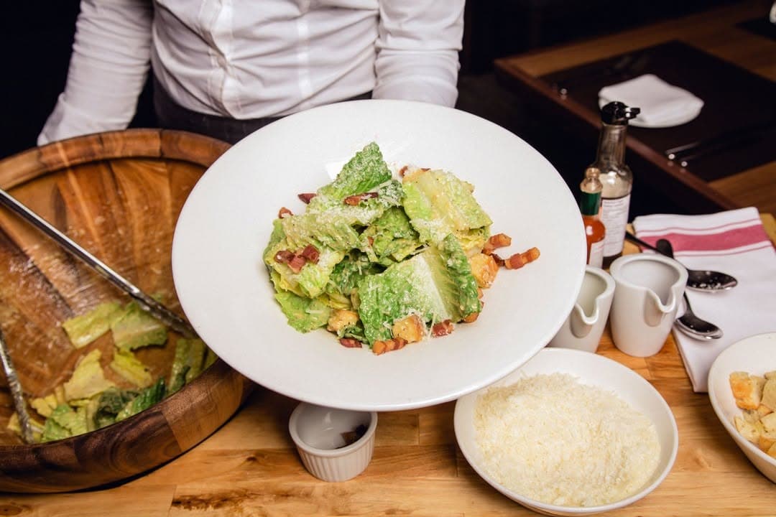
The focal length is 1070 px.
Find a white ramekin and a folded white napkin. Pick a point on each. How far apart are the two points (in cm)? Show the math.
White ramekin: at (327, 437), depth ≈ 86.3 cm
Folded white napkin: at (653, 100), depth ≈ 142.4 cm
Offset in the image plane ≈ 53.7 cm
Depth offset = 142.4 - 86.3 = 56.1 cm
Total distance = √(offset in the image plane² + depth offset²) = √(53.7² + 56.1²) = 77.7 cm
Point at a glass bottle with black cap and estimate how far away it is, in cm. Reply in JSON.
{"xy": [613, 176], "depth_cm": 99.5}
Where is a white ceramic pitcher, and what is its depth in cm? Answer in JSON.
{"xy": [645, 301], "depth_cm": 92.4}
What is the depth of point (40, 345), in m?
1.020
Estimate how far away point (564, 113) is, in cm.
143.6
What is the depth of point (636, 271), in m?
0.974
